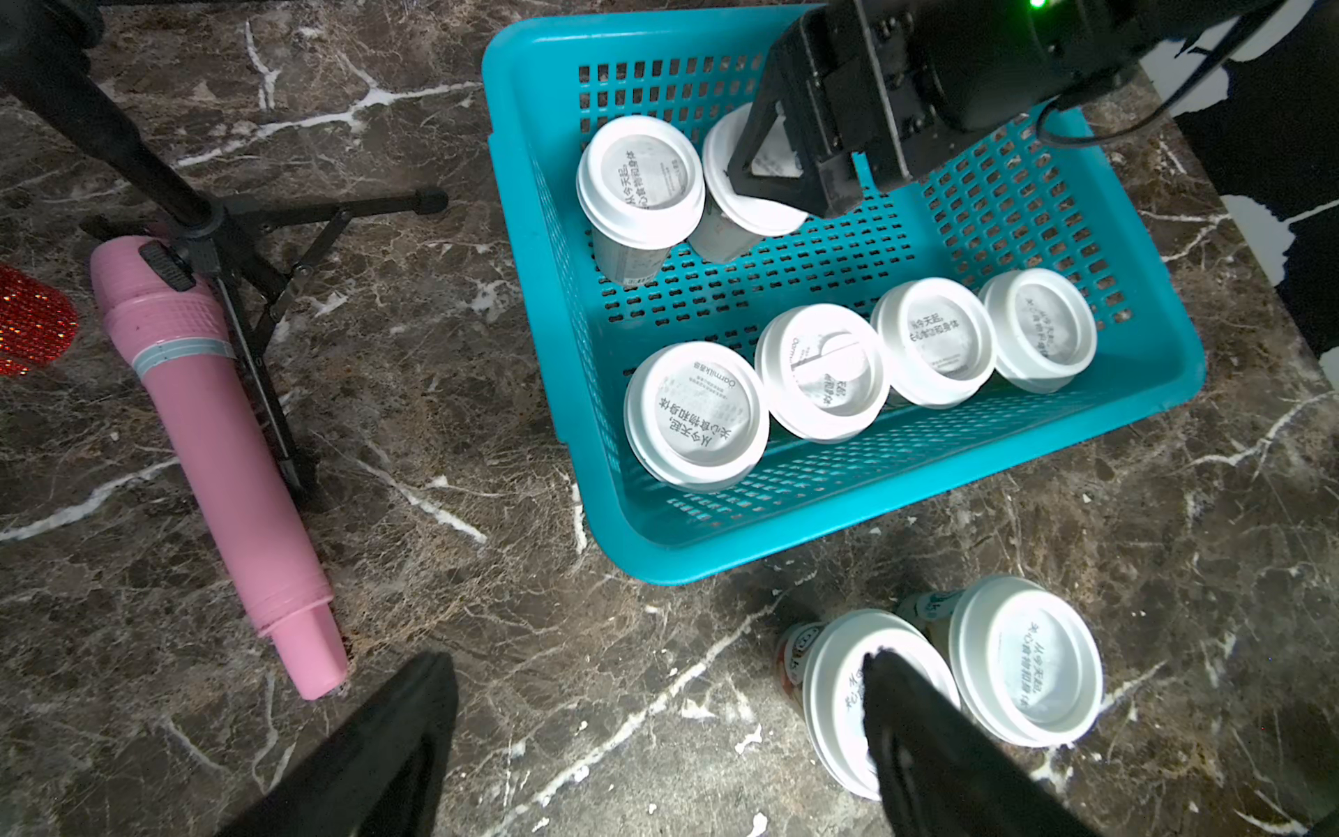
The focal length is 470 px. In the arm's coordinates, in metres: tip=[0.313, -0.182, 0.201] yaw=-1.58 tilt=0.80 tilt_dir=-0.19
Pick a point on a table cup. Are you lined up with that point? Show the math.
Table cup: at (833, 688)
Where the gripper would land if lowered vertically: (597, 607)
Gap right in the image ≈ 0.098 m
Gap up in the image ≈ -0.028 m
Image right, in the arm's axes = (cos(yaw), sin(yaw)) = (cos(-1.58), sin(-1.58)) = (-0.009, -1.000)
Image up, in the arm's axes = (-sin(yaw), cos(yaw)) = (1.000, -0.009)
Move = gap right × image right + gap up × image up = 0.098 × (-0.009, -1.000) + (-0.028) × (1.000, -0.009) = (-0.029, -0.098) m
Target = tip + move = (0.313, -0.182) + (-0.029, -0.098) = (0.284, -0.280) m
Distance to move = √((-0.029)² + (-0.098)²) = 0.102 m
Lined up (within 0.02 m)? 0.102 ≥ 0.02, so no
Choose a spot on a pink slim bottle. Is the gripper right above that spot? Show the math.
Pink slim bottle: at (217, 448)
Where the gripper would land if lowered vertically: (597, 607)
Gap right in the image ≈ -0.187 m
Gap up in the image ≈ 0.069 m
Image right, in the arm's axes = (cos(yaw), sin(yaw)) = (cos(-1.58), sin(-1.58)) = (-0.009, -1.000)
Image up, in the arm's axes = (-sin(yaw), cos(yaw)) = (1.000, -0.009)
Move = gap right × image right + gap up × image up = -0.187 × (-0.009, -1.000) + 0.069 × (1.000, -0.009) = (0.071, 0.186) m
Target = tip + move = (0.313, -0.182) + (0.071, 0.186) = (0.384, 0.004) m
Distance to move = √(0.071² + 0.186²) = 0.199 m
Lined up (within 0.02 m)? 0.199 ≥ 0.02, so no
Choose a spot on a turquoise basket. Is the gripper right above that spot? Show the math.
Turquoise basket: at (861, 500)
Where the gripper would land if lowered vertically: (597, 607)
Gap right in the image ≈ 0.103 m
Gap up in the image ≈ 0.045 m
Image right, in the arm's axes = (cos(yaw), sin(yaw)) = (cos(-1.58), sin(-1.58)) = (-0.009, -1.000)
Image up, in the arm's axes = (-sin(yaw), cos(yaw)) = (1.000, -0.009)
Move = gap right × image right + gap up × image up = 0.103 × (-0.009, -1.000) + 0.045 × (1.000, -0.009) = (0.044, -0.103) m
Target = tip + move = (0.313, -0.182) + (0.044, -0.103) = (0.357, -0.285) m
Distance to move = √(0.044² + (-0.103)²) = 0.112 m
Lined up (within 0.02 m)? 0.112 ≥ 0.02, so no
